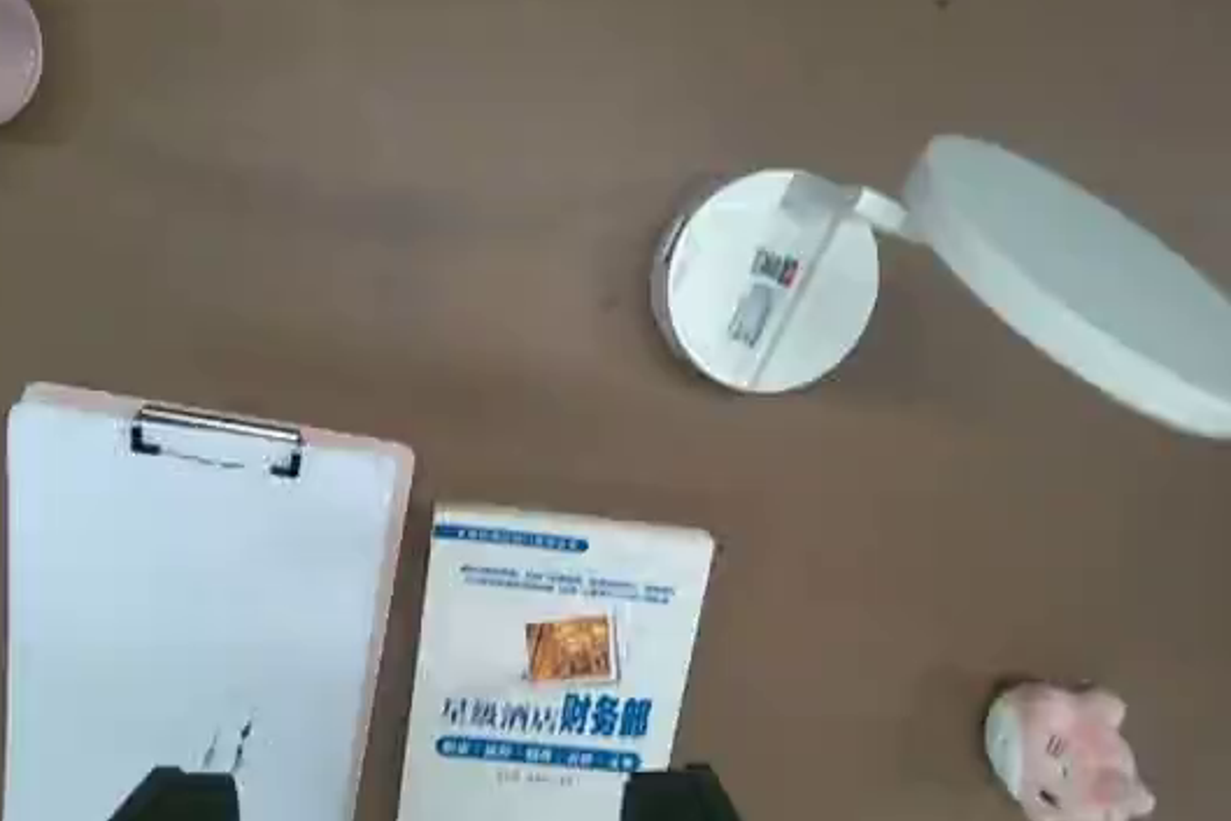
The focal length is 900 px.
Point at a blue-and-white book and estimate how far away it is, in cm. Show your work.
Location: (557, 689)
Endpoints: (415, 675), (680, 708)
Size in the image = sqrt((680 - 415)**2 + (708 - 675)**2) = 267 px
Actual size ~ 17.0 cm
Depth = focal length * actual size / size in the image = 900 * 17.0 / 267 = 57.3 cm
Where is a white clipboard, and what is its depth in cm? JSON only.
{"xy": [196, 636], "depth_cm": 54.5}
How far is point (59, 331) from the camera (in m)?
0.496
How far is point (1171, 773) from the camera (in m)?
0.636
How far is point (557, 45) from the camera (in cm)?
47.2
